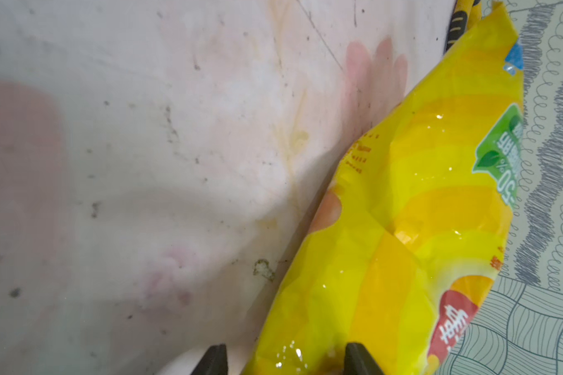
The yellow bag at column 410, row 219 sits 7 cm from the gripper's fingertips.
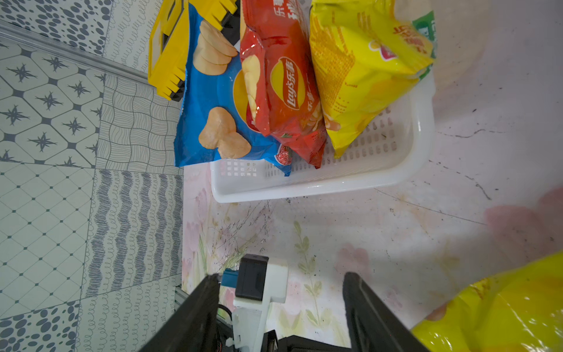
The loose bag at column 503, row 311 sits 18 cm from the gripper's fingertips.
